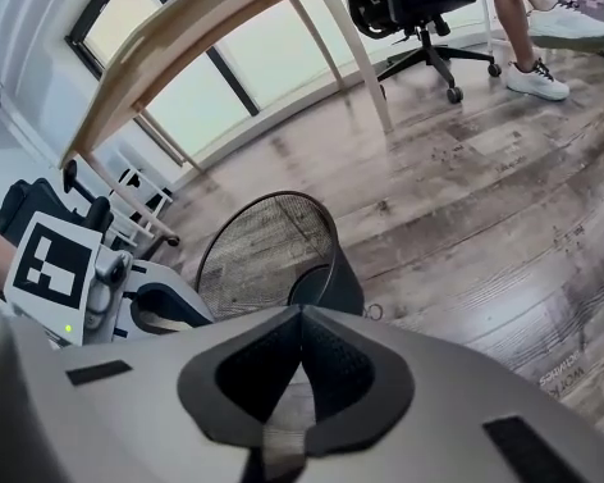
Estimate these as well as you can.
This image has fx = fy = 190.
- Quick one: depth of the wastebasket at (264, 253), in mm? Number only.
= 640
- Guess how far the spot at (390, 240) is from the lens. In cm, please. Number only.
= 45
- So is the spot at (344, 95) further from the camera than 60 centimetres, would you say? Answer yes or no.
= Yes
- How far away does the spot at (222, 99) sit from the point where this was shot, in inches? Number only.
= 49
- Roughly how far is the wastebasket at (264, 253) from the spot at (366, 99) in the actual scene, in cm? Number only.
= 95
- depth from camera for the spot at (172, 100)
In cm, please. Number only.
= 117
